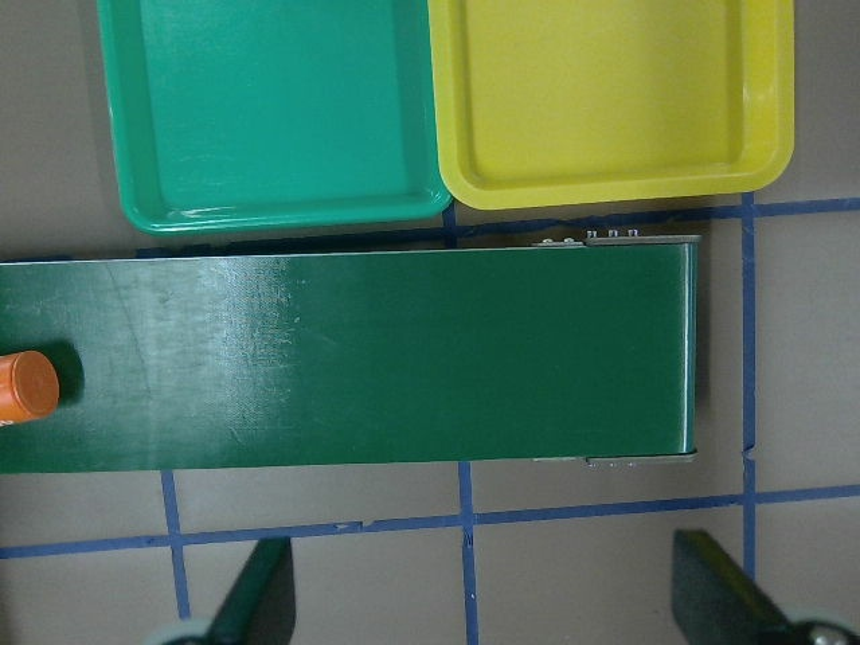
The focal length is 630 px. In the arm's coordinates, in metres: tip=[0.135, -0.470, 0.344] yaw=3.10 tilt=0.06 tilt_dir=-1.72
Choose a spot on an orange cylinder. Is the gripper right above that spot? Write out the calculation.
Orange cylinder: at (28, 375)
Going straight down, the gripper lands at: (449, 383)
Error right in the image ≈ -0.281 m
Error up in the image ≈ 0.016 m
Image right, in the arm's axes = (cos(yaw), sin(yaw)) = (cos(3.10), sin(3.10)) = (-0.999, 0.042)
Image up, in the arm's axes = (-sin(yaw), cos(yaw)) = (-0.042, -0.999)
Move = error right × image right + error up × image up = -0.281 × (-0.999, 0.042) + 0.016 × (-0.042, -0.999) = (0.280, -0.028) m
Target = tip + move = (0.135, -0.470) + (0.280, -0.028) = (0.415, -0.498) m
Length of the move = √(0.280² + (-0.028)²) = 0.281 m
Lined up (within 0.02 m)? 0.281 ≥ 0.02, so no
